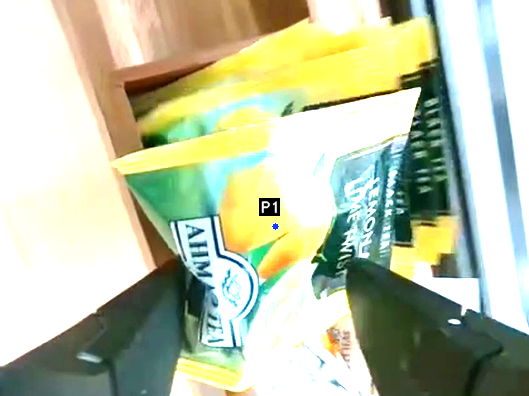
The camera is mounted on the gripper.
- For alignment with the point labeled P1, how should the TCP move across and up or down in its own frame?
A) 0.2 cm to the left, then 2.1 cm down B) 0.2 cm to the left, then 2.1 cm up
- B
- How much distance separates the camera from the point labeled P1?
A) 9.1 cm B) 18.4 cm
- A
